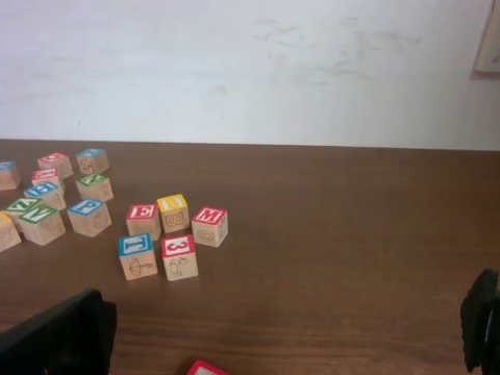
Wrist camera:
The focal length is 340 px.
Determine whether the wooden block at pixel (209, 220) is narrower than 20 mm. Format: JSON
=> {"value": false}
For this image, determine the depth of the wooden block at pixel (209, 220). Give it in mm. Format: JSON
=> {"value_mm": 369}
